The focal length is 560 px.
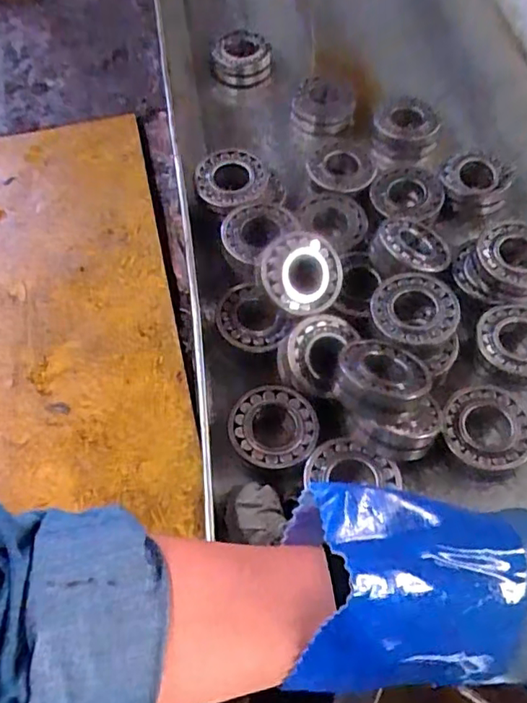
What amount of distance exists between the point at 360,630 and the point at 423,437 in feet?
1.41

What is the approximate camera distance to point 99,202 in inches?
48.72

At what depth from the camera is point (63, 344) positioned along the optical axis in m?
1.00

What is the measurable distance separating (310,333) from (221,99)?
0.88 m

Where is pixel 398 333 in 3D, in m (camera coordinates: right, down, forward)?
(0.182, -0.025, 0.752)

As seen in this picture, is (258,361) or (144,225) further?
(144,225)

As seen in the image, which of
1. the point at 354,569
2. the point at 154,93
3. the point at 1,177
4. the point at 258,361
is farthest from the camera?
the point at 154,93

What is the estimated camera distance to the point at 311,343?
0.76 metres

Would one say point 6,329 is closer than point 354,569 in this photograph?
No

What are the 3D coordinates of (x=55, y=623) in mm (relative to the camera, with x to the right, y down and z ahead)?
(-94, 122, 252)

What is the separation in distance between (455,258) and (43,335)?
0.71m

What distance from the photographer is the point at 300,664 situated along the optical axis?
27.2cm

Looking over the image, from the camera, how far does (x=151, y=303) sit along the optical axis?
3.467 ft

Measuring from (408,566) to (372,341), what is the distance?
0.50 meters

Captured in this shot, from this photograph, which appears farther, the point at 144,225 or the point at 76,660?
the point at 144,225

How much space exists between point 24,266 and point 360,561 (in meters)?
1.06

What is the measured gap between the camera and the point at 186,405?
3.013ft

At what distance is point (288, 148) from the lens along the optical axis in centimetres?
108.5

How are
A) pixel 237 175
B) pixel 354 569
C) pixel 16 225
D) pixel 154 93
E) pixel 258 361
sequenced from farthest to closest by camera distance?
pixel 154 93 → pixel 16 225 → pixel 237 175 → pixel 258 361 → pixel 354 569

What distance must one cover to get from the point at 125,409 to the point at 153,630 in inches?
27.14

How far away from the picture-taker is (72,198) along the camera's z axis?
1262 millimetres

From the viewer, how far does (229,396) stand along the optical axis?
789 millimetres

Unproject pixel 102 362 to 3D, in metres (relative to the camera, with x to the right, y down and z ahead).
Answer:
(-0.279, 0.019, 0.971)
